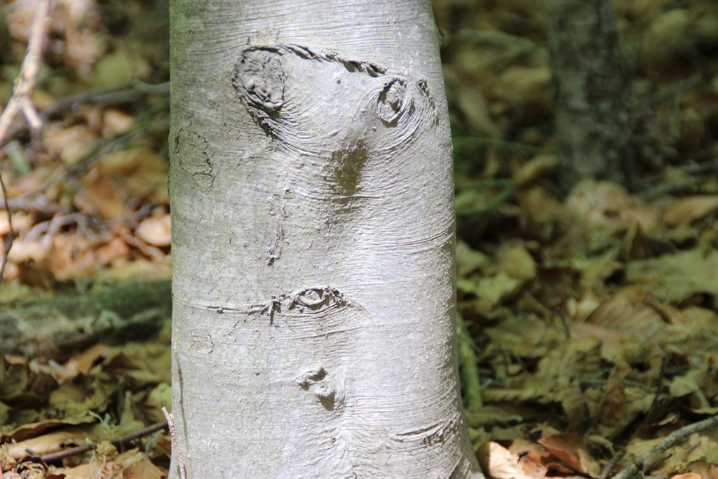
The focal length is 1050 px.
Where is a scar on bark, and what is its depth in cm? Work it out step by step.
Location: (193, 157)
Edge pixels: (180, 128), (209, 189)
Apparent size = √((209 − 180)² + (189 − 128)²) = 68 px
Actual size ≈ 4.6 cm
Depth = focal length × actual size ÷ apparent size = 1050 × 4.6 ÷ 68 = 71.0 cm
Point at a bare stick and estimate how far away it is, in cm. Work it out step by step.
Location: (95, 444)
Edge pixels: (30, 452), (167, 425)
Apparent size = √((167 − 30)² + (452 − 425)²) = 140 px
Actual size ≈ 11.6 cm
Depth = focal length × actual size ÷ apparent size = 1050 × 11.6 ÷ 140 = 87.0 cm
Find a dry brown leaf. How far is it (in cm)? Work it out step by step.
Location: (53, 441)
Edge pixels: (8, 452), (95, 430)
Apparent size = √((95 − 8)² + (452 − 430)²) = 90 px
Actual size ≈ 7.6 cm
Depth = focal length × actual size ÷ apparent size = 1050 × 7.6 ÷ 90 = 88.7 cm
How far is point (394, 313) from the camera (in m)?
0.739
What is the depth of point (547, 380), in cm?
98.4
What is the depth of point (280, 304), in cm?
72.1
